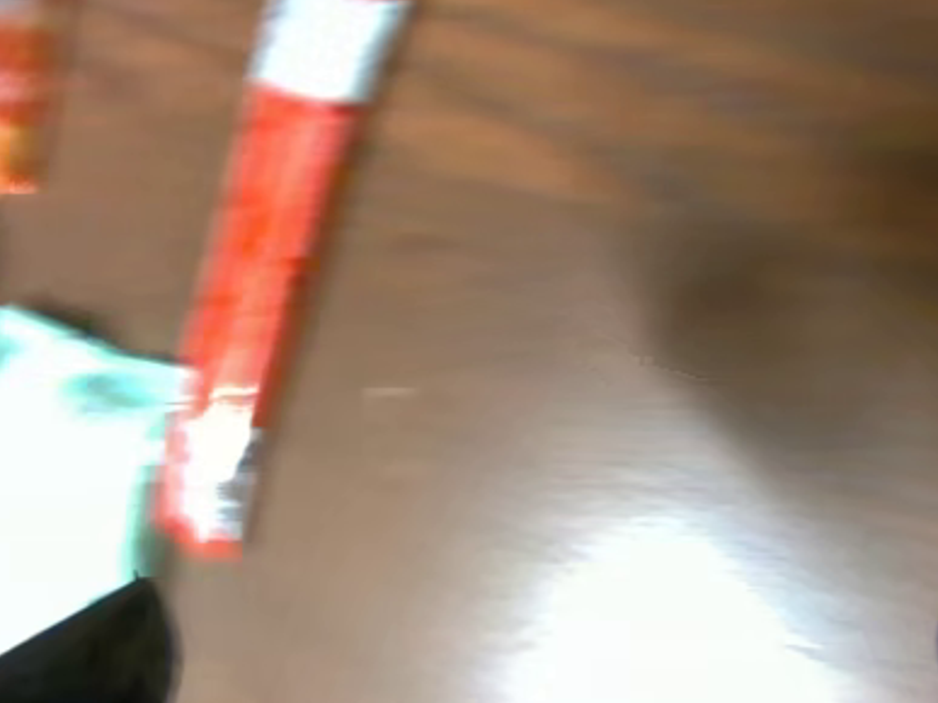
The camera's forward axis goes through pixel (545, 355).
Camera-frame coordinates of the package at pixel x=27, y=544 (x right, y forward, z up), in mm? (-144, 218, -53)
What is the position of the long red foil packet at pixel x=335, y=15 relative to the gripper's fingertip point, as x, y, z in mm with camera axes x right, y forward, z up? (-48, 84, 113)
